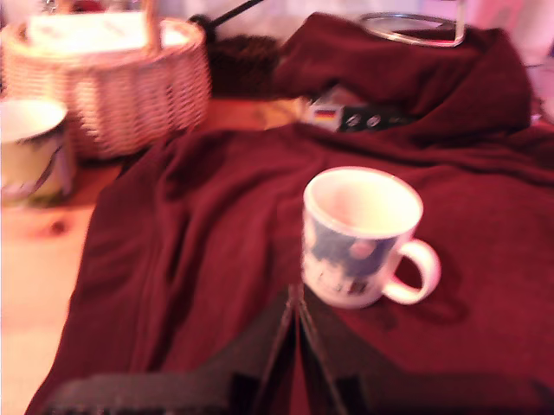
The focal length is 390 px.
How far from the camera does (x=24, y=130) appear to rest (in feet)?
1.204

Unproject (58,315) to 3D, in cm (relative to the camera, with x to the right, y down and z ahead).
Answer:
(-15.8, 7.5, 28.0)

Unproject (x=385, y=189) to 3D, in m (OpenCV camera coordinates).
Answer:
(0.084, -0.017, 0.309)

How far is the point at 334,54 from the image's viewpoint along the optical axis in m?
0.458

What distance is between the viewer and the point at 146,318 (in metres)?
0.273

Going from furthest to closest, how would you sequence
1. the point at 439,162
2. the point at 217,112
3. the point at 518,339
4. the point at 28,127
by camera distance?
1. the point at 217,112
2. the point at 439,162
3. the point at 28,127
4. the point at 518,339

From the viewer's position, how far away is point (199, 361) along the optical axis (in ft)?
0.837

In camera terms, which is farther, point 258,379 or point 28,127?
point 28,127

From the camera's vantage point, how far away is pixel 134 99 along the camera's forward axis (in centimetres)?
40.5

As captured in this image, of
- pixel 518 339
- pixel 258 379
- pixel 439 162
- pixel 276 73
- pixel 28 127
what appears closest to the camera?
pixel 258 379

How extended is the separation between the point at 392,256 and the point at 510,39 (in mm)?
368

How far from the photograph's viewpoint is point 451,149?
19.48 inches

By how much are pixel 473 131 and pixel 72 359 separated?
1.572 ft

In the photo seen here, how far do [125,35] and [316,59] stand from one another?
216 millimetres

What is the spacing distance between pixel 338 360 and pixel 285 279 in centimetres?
23.9

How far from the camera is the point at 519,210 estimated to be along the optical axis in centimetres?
42.2

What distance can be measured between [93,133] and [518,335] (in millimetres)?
424

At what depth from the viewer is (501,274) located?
0.345 meters

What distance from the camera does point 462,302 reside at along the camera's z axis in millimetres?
316

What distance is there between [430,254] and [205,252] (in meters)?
0.180

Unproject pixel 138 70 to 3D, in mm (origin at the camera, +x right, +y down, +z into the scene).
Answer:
(-141, -141, 393)

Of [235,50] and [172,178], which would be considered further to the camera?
[235,50]

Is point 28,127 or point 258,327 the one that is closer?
point 258,327
